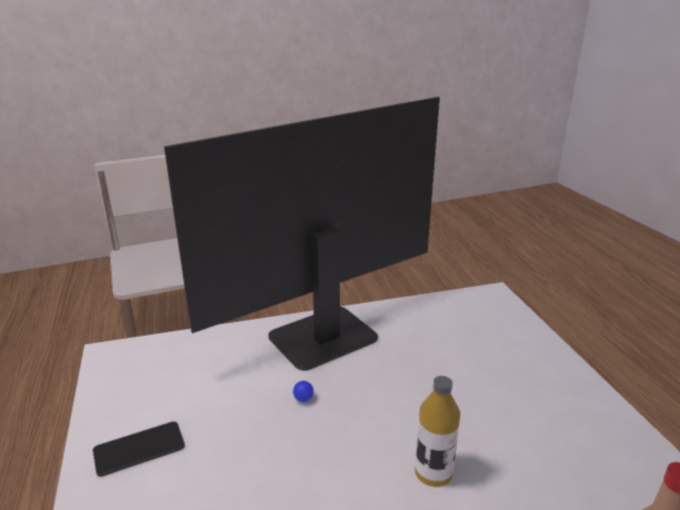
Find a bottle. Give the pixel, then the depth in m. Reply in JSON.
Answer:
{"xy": [437, 435], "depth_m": 0.926}

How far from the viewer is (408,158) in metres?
1.279

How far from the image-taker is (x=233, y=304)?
1.163 meters

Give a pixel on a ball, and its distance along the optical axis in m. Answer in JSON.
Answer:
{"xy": [303, 391], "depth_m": 1.136}

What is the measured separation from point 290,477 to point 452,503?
0.272 metres

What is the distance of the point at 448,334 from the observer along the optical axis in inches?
53.87

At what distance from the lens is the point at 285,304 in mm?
2946

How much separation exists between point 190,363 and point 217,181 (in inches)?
17.78

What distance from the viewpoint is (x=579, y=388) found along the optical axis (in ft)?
3.949

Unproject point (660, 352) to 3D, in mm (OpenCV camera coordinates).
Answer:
(1411, 429, 2612)

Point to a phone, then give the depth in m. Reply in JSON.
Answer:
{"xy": [137, 448], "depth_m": 1.036}

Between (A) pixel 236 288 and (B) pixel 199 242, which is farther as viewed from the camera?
(A) pixel 236 288

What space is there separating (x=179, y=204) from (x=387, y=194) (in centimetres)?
47.8

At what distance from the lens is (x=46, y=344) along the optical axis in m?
2.635

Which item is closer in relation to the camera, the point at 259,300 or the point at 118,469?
the point at 118,469

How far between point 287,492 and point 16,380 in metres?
1.940

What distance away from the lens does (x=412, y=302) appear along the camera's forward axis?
4.890 feet

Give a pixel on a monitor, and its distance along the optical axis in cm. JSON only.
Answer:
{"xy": [302, 219], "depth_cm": 117.8}

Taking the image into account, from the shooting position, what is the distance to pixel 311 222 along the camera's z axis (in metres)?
1.195

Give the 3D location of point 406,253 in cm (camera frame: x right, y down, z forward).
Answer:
(15.9, -0.4, 139.6)

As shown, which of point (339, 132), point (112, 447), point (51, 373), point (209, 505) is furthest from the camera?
point (51, 373)
